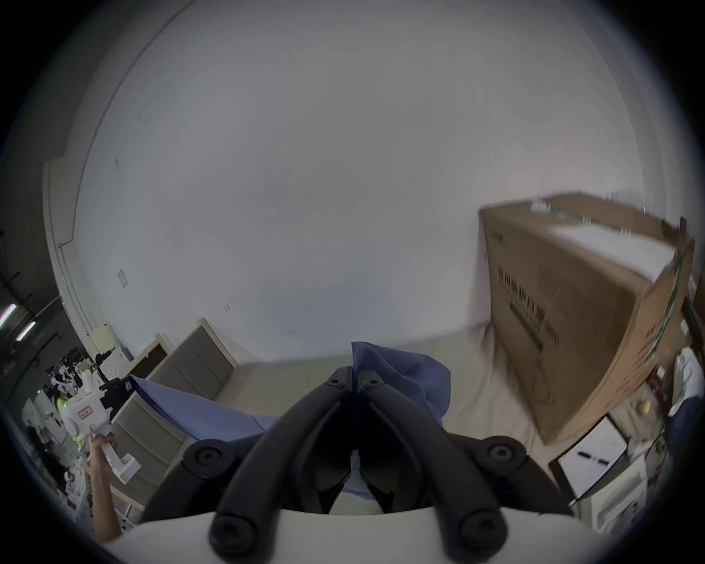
Query: Along the viewing direction, how far away is the surface at <297, 194>? Give it in inches.
Result: About 28.0 in from the camera.
Query: Along the viewing direction, how far away is the surface at <377, 184>? Give it in inches.
Result: About 26.0 in from the camera.
Query: Along the viewing direction, how far away is the surface at <203, 377>? Give it in inches.
Result: About 36.2 in from the camera.
